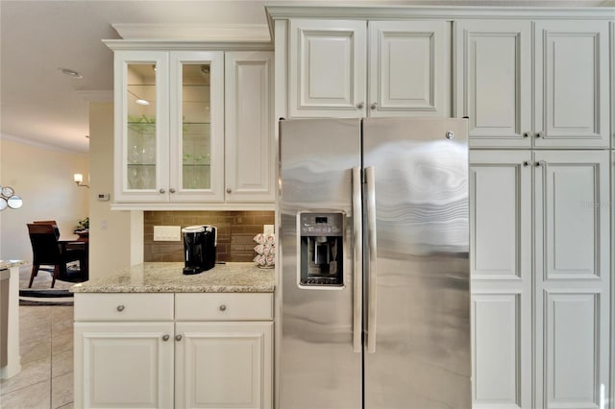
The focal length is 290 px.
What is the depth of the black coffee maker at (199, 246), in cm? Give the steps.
Opposite edges: (199, 225), (199, 273)
Actual span: about 31.2 cm
Span in pixels = 273 - 225 = 48 px
Depth = focal length * actual span / span in pixels = 290 * 31.2 / 48 = 188.5 cm
